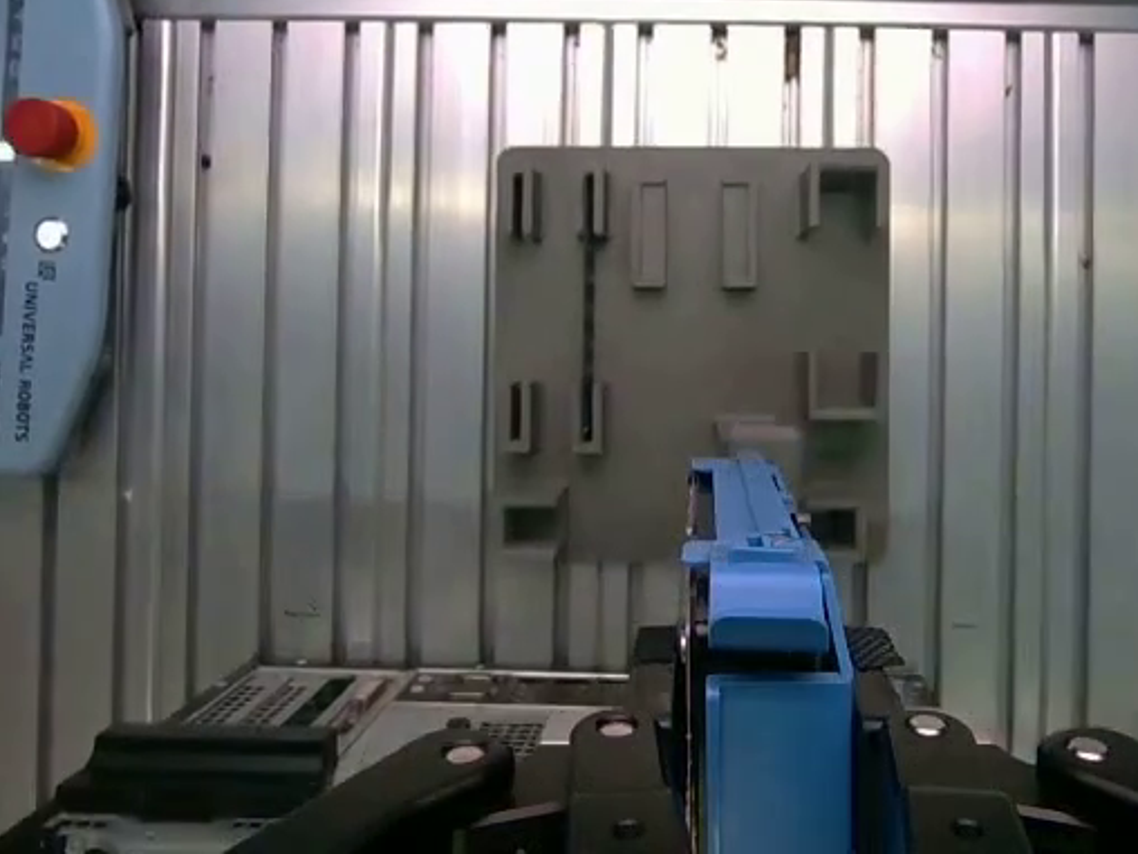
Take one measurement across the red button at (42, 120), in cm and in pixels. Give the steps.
Real span ≈ 2.8 cm
Edges: (42, 99), (42, 158)
Apparent span = 158 − 99 = 59 px
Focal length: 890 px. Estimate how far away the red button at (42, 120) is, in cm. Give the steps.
Depth = focal length × real span ÷ apparent span = 890 × 2.8 ÷ 59 = 42.2 cm
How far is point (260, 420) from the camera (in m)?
0.479
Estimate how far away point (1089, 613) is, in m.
0.475
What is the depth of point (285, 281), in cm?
48.0
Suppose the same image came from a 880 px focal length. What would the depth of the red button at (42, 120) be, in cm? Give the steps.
Depth = focal length × real span ÷ apparent span = 880 × 2.8 ÷ 59 = 41.8 cm
